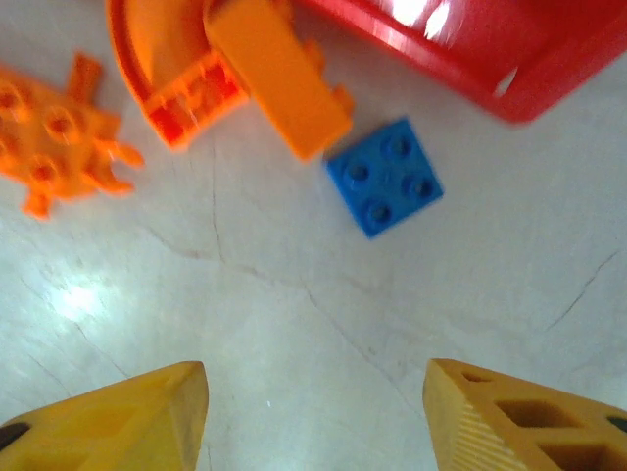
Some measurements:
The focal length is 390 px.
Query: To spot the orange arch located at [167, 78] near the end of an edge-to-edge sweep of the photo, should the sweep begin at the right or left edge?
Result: Right.
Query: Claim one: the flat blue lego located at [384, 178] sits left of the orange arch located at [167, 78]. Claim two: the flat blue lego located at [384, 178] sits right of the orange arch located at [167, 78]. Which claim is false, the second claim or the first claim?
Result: The first claim.
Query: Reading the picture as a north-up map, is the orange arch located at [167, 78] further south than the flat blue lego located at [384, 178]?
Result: No.
